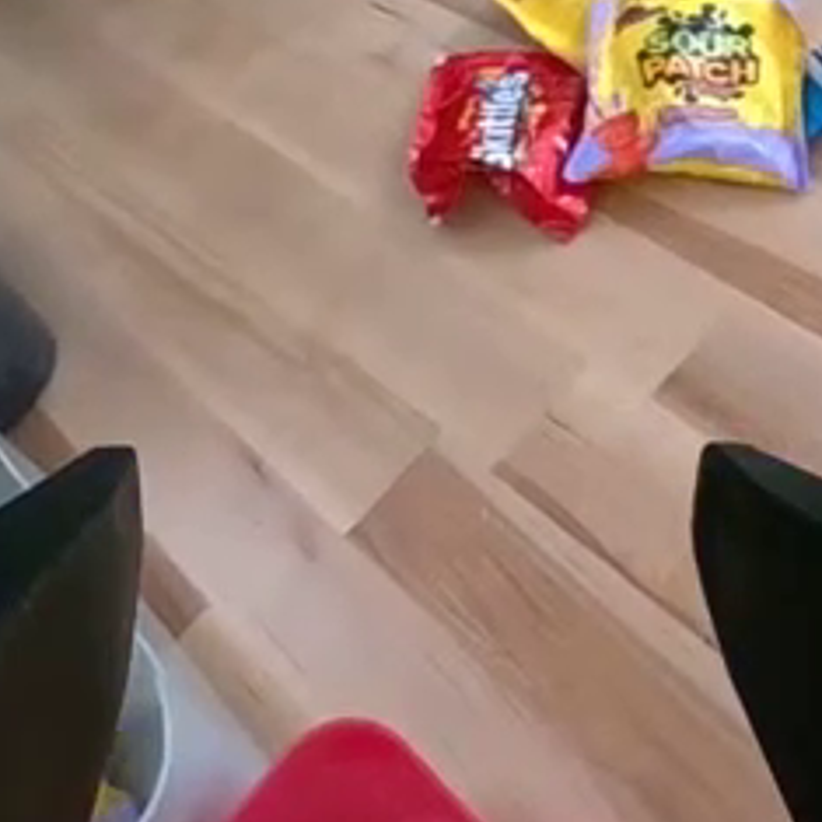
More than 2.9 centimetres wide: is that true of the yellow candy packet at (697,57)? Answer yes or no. Yes
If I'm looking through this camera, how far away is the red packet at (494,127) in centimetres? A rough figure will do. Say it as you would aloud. Thirty-nine centimetres
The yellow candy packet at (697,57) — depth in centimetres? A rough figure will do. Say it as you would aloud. Thirty-seven centimetres
